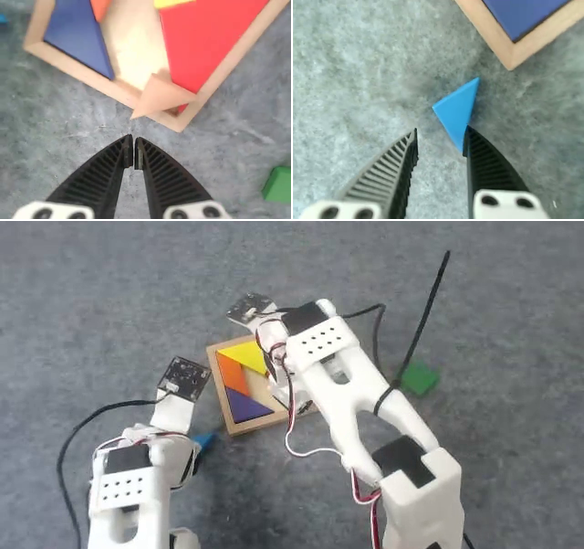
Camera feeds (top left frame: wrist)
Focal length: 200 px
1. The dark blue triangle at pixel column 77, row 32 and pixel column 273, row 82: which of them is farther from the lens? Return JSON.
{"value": "pixel column 273, row 82"}
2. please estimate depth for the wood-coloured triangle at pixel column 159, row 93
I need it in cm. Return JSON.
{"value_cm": 13.9}
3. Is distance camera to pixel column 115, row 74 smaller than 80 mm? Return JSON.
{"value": false}
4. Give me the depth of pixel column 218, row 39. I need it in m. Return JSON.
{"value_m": 0.126}
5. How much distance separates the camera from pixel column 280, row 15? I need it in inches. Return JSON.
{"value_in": 5.1}
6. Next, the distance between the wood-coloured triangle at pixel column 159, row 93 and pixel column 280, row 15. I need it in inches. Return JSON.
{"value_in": 3.5}
